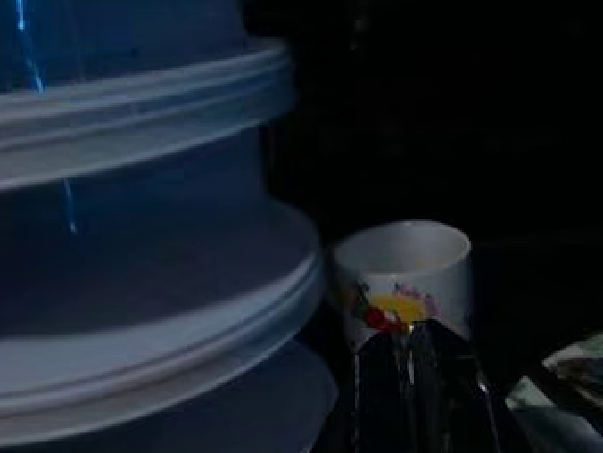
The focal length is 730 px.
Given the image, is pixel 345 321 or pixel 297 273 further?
pixel 345 321

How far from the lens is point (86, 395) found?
279 millimetres

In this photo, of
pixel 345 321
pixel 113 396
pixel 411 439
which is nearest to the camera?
pixel 411 439

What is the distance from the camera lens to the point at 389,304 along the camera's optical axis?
409 mm

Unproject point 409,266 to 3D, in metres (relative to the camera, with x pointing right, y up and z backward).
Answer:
(0.068, -0.024, -0.447)

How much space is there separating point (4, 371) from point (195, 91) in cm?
13.1

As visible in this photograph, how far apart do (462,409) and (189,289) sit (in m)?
0.259

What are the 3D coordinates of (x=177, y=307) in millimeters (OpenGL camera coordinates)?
(-53, -35, -317)

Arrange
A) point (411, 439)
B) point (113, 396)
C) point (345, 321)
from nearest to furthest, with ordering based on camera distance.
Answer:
point (411, 439), point (113, 396), point (345, 321)

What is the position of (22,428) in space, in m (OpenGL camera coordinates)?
(-0.104, -0.075, -0.279)

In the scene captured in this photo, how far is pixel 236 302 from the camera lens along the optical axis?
0.317 metres

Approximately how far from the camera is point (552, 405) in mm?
299

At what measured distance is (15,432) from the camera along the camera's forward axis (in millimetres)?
279

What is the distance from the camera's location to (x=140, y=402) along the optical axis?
0.286 m

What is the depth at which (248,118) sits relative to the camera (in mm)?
286

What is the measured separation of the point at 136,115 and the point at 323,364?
0.217 metres

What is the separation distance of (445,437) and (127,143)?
8.07 inches

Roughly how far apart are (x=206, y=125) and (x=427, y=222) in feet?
0.705

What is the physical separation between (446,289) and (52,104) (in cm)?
24.2

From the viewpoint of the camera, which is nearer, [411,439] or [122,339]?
[411,439]

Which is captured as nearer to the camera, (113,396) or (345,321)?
(113,396)

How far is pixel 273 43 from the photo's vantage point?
328mm

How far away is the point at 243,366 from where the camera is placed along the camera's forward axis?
0.301 meters
